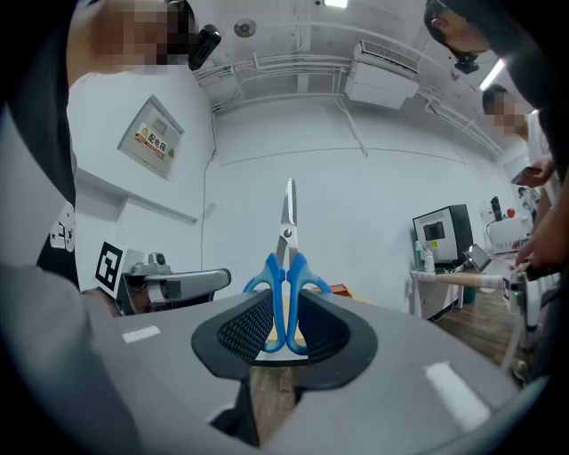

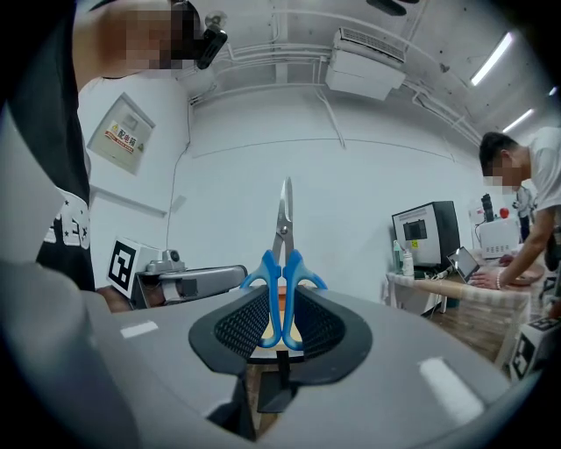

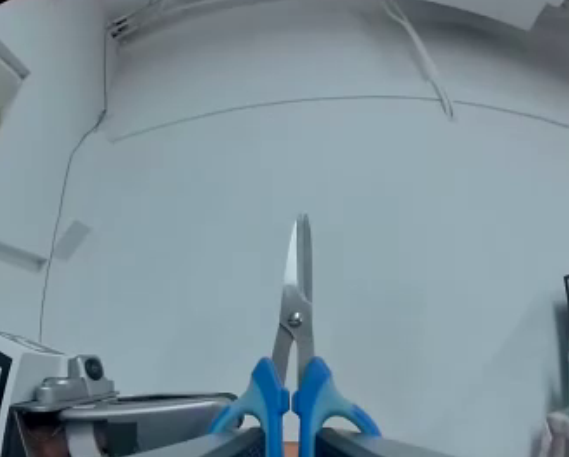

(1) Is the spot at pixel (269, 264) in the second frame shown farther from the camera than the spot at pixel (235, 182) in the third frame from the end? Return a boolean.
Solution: False
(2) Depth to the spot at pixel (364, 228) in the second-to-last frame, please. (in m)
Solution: Approximately 1.073 metres
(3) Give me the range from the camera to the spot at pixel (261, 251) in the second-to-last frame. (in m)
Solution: Approximately 1.064 metres
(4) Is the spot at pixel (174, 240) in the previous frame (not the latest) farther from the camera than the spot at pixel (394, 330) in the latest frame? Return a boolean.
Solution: True
